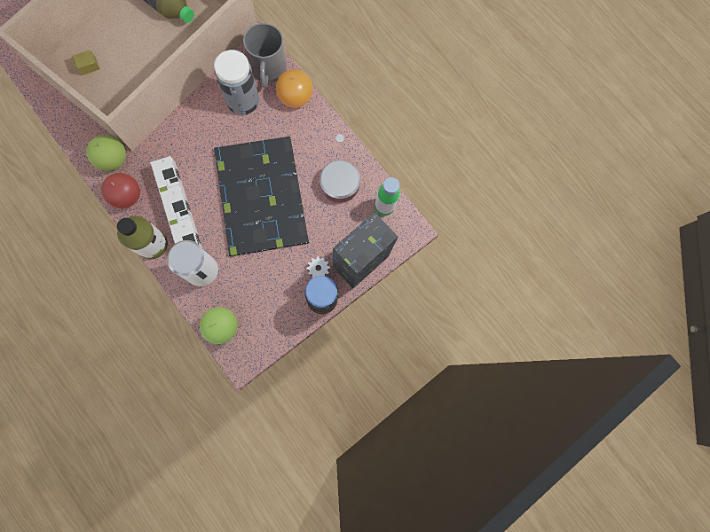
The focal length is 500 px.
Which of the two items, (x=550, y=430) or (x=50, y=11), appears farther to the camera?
(x=50, y=11)

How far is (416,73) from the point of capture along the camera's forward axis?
212.2 cm

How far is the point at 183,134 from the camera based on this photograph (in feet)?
3.493

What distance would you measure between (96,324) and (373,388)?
1056 millimetres

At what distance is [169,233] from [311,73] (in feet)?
4.367

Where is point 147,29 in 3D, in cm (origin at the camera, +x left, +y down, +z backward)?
(46.4, -53.0, -110.9)

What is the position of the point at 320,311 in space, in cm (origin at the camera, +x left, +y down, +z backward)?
(6.5, 8.8, -95.0)

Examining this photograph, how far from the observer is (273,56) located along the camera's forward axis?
1019 mm

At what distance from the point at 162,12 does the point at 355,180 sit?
0.565 meters

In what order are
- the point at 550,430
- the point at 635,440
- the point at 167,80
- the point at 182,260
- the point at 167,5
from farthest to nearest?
1. the point at 635,440
2. the point at 167,5
3. the point at 167,80
4. the point at 182,260
5. the point at 550,430

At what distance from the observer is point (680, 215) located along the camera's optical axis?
2.042m

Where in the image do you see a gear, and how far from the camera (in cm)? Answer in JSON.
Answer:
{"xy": [316, 264], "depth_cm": 100.2}

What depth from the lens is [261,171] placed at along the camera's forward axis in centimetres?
104.4

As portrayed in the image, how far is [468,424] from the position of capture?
101.3cm

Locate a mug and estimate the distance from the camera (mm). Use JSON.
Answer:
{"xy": [264, 46], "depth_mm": 1098}

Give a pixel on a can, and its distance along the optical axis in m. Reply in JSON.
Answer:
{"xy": [192, 262], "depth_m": 0.885}

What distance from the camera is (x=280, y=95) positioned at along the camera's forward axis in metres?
1.040

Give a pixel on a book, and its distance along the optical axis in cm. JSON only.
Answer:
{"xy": [260, 196], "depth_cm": 103.3}

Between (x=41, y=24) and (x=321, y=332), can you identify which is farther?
(x=321, y=332)

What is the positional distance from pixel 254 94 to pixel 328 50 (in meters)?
1.235

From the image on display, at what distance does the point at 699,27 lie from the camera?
7.338 feet
